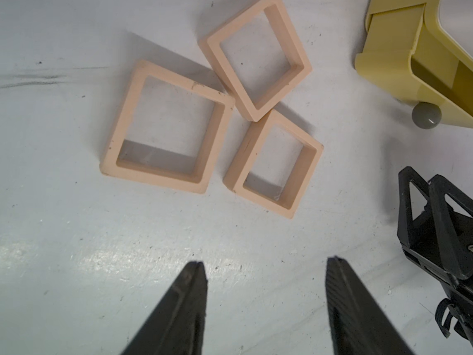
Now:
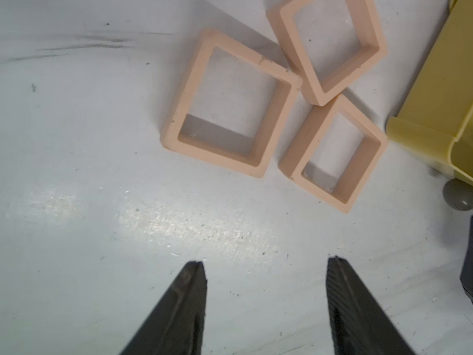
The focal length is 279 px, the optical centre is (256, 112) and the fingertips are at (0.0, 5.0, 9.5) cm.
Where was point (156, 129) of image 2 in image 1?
[95, 158]
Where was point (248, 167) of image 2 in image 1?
[190, 185]
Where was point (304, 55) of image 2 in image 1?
[235, 77]
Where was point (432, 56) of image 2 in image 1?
[355, 70]
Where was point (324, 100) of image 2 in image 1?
[258, 115]
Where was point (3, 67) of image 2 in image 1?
out of view
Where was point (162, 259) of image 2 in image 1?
[111, 286]
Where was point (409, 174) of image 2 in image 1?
[349, 175]
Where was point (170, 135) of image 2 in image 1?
[108, 161]
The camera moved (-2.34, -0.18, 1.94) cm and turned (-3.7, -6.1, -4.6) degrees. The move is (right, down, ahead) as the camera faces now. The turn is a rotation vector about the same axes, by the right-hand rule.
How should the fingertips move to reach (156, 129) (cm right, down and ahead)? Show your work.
Match in image 1: (95, 158)
Lens distortion: small
With the camera's turn undone = (95, 158) rotated by (3.7, 6.1, 4.6) degrees = (131, 127)
Shift in x = 131 - 156 = -25 px
Pixels from centre = 131 - 256 = -125 px
Depth = (focal length * move right - pixels from centre * move ahead) / shift = (279 * (-2.34) - (-125) * 1.94) / (-25) = (-652.86 - (-242.5)) / (-25) = -410.36 / (-25) = 16.4 cm
Right of the camera = (x - centre x) * depth / focal length = (156 - 256) * 16.4 / 279 = -5.9 cm
Down from the camera = (y - centre y) * depth / focal length = (129 - 112) * 16.4 / 279 = 1.0 cm
Offset = (right, down, depth) - fingertips = (-5.9, 1.0, 16.4) - (0.0, 5.0, 9.5) = (-5.9, -4.0, 6.9) cm
Is that point where the fingertips would close? no
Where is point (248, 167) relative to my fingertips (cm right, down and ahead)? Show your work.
Match in image 1: (190, 185)
Lens distortion: small
With the camera's turn undone = (190, 185) rotated by (3.7, 6.1, 4.6) degrees = (217, 161)
Shift in x = 217 - 248 = -31 px
Pixels from centre = 217 - 256 = -39 px
Depth = (focal length * move right - pixels from centre * move ahead) / shift = (279 * (-2.34) - (-39) * 1.94) / (-31) = (-652.86 - (-75.66)) / (-31) = -577.2 / (-31) = 18.6 cm
Right of the camera: about -0.6 cm
Down from the camera: about 3.4 cm
Offset = (right, down, depth) - fingertips = (-0.6, 3.4, 18.6) - (0.0, 5.0, 9.5) = (-0.6, -1.6, 9.1) cm
Is that point where the fingertips would close? no
